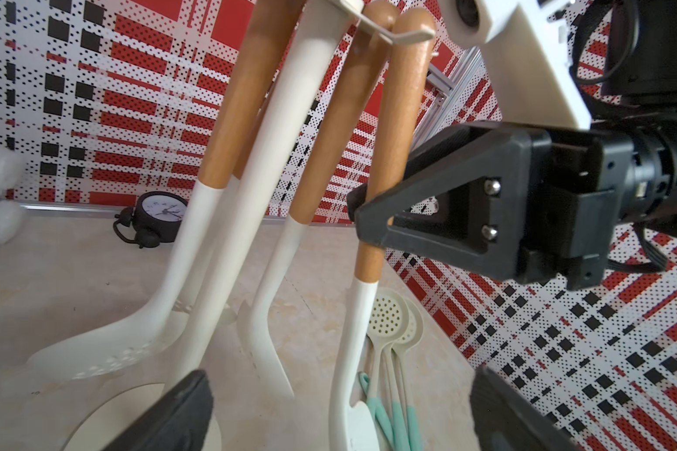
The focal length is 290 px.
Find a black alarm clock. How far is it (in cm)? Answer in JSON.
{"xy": [156, 216], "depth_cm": 49.3}
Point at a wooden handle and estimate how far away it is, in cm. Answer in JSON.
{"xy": [409, 56], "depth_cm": 13.0}
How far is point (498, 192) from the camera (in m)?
0.136
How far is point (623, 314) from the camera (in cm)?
56.1
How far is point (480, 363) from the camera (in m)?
0.739
